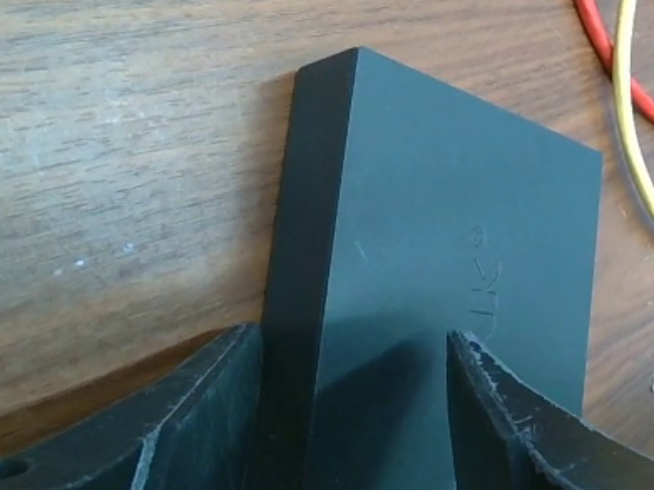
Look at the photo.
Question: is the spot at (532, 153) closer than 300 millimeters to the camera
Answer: Yes.

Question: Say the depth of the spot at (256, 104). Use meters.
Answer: Around 0.156 meters.

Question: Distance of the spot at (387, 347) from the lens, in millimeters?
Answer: Around 146 millimeters.

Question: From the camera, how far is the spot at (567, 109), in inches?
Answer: Around 9.0 inches.

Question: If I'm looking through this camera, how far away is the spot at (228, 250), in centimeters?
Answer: Around 15.2 centimeters.

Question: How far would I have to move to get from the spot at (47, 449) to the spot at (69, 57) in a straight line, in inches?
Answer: Around 3.2 inches.

